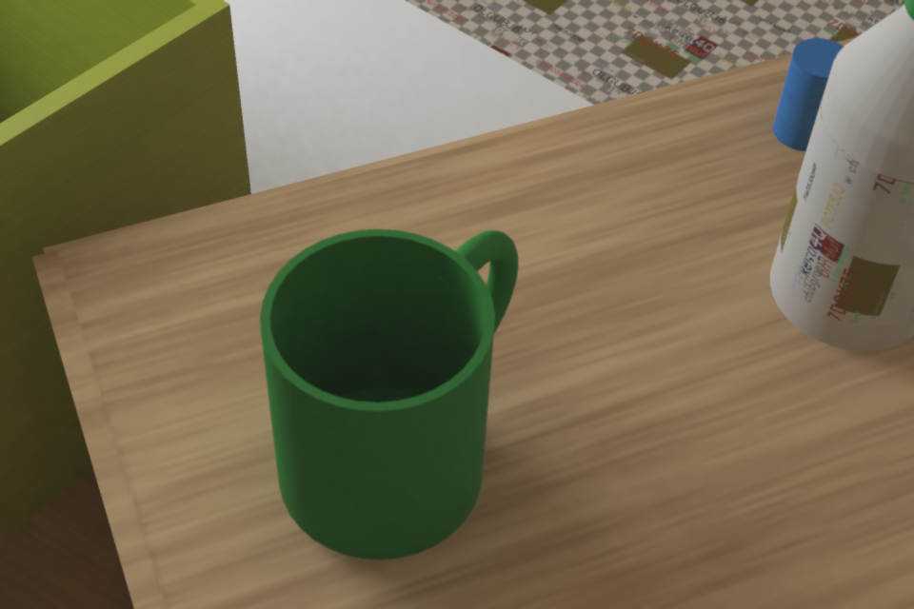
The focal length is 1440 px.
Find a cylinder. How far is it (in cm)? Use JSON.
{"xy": [804, 91], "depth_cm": 58.3}
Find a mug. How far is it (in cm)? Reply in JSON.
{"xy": [382, 349], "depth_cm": 49.8}
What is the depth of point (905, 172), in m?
0.467
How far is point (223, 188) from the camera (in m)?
0.668
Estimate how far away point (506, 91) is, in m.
0.898
